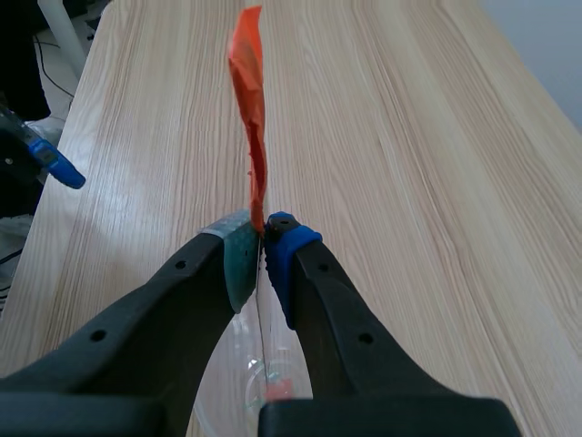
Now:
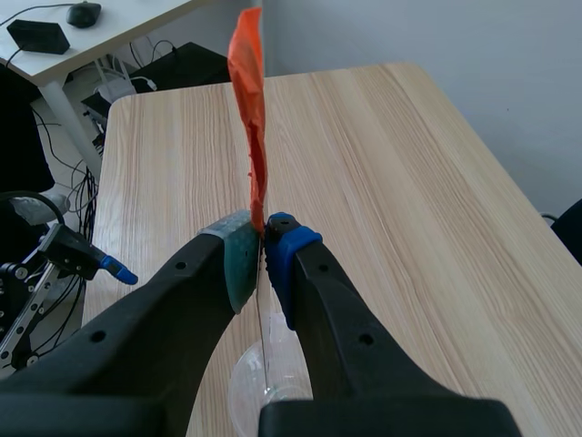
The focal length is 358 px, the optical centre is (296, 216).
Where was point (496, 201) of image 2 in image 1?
[567, 169]
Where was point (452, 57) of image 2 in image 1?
[512, 16]
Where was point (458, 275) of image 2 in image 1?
[516, 250]
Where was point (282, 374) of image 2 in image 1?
[274, 347]
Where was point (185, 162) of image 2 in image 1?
[187, 76]
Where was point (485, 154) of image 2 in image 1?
[555, 114]
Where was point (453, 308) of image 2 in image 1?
[507, 290]
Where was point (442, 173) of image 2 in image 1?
[501, 128]
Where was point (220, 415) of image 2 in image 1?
hidden
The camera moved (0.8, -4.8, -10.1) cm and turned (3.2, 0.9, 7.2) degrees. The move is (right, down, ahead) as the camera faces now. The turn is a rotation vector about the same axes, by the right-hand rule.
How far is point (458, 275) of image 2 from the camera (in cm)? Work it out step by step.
In image 1: (516, 250)
Lens distortion: small
Without the rotation = (516, 250) rotated by (-3.2, -0.9, -7.2) degrees = (513, 242)
Shift in x = 513 - 458 = 55 px
Pixels from centre = 513 - 296 = 217 px
Depth = (focal length * move right - pixels from centre * move ahead) / shift = (358 * 0.8 - 217 * (-10.1)) / 55 = (286.4 - (-2191.7)) / 55 = 2478.1 / 55 = 45.1 cm
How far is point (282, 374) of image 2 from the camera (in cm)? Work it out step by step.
In image 1: (274, 347)
Lens distortion: small
Without the rotation = (274, 347) rotated by (-3.2, -0.9, -7.2) degrees = (286, 372)
Shift in x = 286 - 282 = 4 px, too small to triangulate
Depth ~ 37.0 cm
